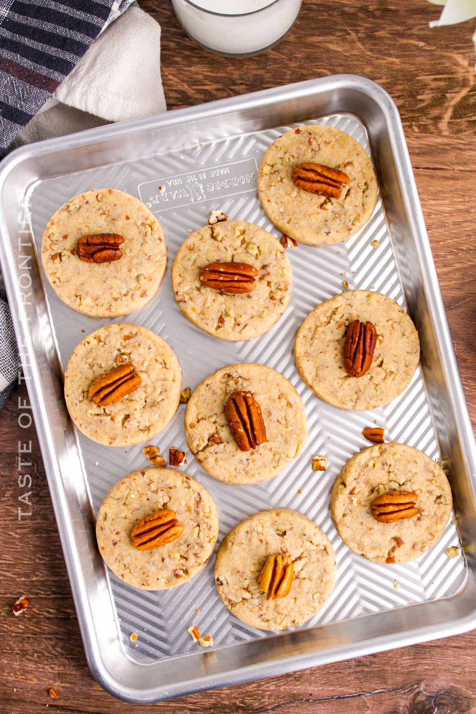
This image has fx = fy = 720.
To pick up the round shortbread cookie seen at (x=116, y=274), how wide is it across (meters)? approx. 0.068 meters
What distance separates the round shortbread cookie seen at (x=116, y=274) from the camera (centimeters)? approx. 38.1 centimeters
